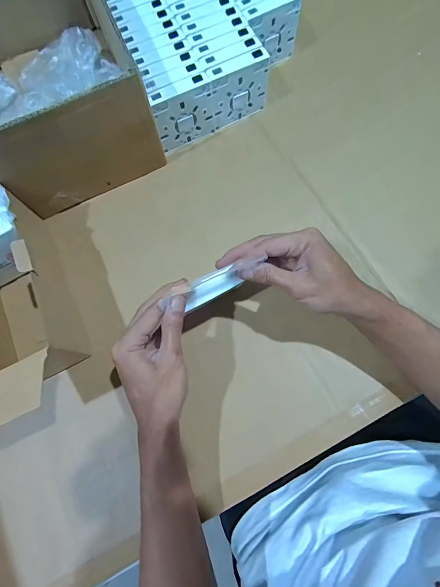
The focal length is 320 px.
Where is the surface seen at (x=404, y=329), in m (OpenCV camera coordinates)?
(0.176, 0.034, 0.304)

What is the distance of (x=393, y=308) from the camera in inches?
11.99

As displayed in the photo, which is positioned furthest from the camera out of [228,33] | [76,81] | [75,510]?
[76,81]

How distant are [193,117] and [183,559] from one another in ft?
1.683

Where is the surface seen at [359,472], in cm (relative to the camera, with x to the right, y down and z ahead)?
(17.1, 22.0, 39.2)

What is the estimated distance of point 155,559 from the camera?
0.925 ft

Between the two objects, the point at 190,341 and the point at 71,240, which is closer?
the point at 190,341

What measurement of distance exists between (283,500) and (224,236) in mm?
372

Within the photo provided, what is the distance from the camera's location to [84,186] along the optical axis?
0.447 meters

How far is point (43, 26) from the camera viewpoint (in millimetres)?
536

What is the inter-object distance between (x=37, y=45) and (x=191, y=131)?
343mm

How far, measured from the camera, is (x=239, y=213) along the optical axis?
0.482 metres

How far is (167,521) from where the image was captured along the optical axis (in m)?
0.285

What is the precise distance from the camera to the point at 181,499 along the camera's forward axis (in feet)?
0.970

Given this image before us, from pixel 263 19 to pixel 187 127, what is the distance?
0.183 meters

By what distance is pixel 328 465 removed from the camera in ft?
1.387

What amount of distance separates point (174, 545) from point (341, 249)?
38.0cm

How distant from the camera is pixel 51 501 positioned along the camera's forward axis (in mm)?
371

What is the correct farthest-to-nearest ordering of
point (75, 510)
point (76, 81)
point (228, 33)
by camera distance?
point (76, 81) → point (228, 33) → point (75, 510)

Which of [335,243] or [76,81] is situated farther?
[76,81]

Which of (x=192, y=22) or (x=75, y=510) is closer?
(x=75, y=510)

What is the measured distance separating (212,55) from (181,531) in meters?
0.546

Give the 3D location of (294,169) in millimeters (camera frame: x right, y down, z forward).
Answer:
(110, -181, 467)
